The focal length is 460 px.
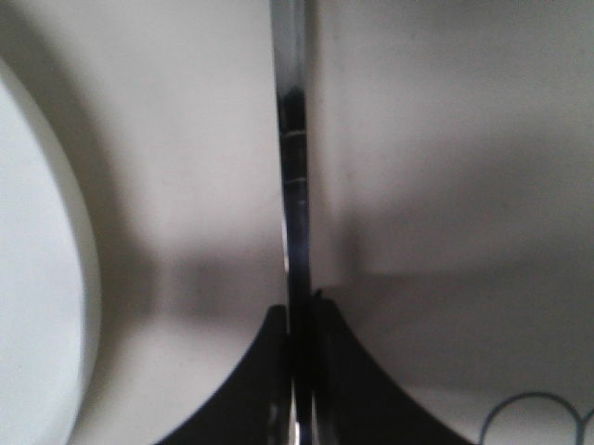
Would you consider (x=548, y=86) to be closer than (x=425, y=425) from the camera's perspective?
No

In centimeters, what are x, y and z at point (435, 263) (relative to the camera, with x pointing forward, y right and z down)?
(11.5, 3.6, 1.3)

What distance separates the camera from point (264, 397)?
0.073 meters

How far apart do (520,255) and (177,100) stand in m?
0.092

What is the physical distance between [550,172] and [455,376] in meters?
0.056

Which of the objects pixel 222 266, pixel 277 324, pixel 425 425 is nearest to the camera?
pixel 425 425

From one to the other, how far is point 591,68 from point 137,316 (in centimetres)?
12.9

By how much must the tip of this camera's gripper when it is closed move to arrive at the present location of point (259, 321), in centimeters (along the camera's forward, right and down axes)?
(0.8, -1.2, -0.2)

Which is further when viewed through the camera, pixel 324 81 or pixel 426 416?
pixel 324 81

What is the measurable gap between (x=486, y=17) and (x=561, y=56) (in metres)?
0.019

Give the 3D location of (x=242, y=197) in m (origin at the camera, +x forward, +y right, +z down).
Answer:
(0.119, -0.013, -0.004)

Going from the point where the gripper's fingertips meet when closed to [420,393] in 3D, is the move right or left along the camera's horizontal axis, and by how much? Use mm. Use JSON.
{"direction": "right", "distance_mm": 30}

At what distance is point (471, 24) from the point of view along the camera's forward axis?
10.5 centimetres

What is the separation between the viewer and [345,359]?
3.34 inches

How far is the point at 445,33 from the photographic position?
10.6cm

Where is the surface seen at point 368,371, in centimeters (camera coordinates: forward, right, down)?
(8.1, 1.3, 2.8)

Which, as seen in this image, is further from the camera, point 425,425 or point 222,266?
point 222,266

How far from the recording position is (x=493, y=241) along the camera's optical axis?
0.112 meters

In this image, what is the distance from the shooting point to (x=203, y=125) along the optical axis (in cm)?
11.6

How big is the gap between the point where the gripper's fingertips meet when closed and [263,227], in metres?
0.030

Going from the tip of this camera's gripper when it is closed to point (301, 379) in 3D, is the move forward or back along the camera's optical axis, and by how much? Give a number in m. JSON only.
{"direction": "back", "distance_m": 0.024}

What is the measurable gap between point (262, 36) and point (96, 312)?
84 millimetres

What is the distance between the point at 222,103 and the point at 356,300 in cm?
6.1

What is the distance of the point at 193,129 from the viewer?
0.116 meters

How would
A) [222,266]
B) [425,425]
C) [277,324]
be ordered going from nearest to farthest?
[425,425] → [277,324] → [222,266]

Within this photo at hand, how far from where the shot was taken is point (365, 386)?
7.6 centimetres

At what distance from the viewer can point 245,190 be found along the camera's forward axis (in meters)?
0.118
